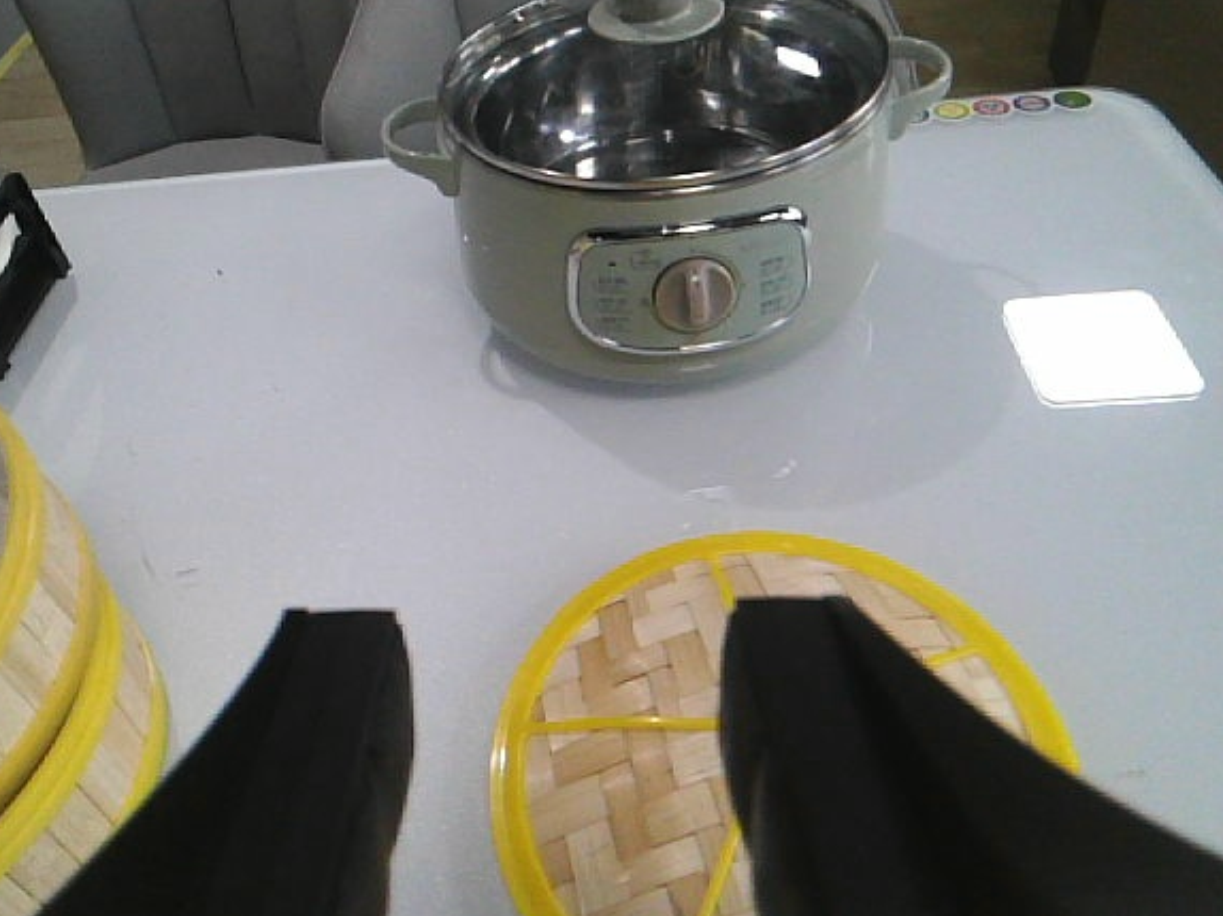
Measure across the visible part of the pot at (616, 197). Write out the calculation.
Real size ≈ 25.3 cm
Edges: (445, 78), (877, 253)
Size in pixels = sqrt((877 - 445)^2 + (253 - 78)^2) = 466 px
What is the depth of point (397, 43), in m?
0.864
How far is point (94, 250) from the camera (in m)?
0.759
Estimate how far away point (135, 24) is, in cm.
141.0
